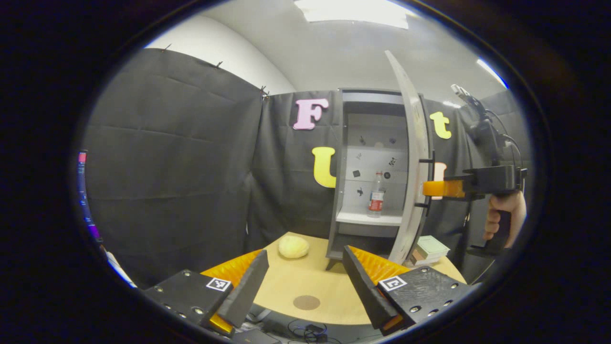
Between the surface at [256, 171] and the cabinet near [377, 167], the distance is 0.92 m.
Along the camera's viewing axis, the surface at [262, 231] is 1.22 m out.
Looking through the camera, the cabinet near [377, 167] is about 0.82 m away.
The image puts the surface at [298, 157] at a depth of 1.14 m.
Seen from the camera, the bottle near [376, 195] lies at a depth of 0.63 m.
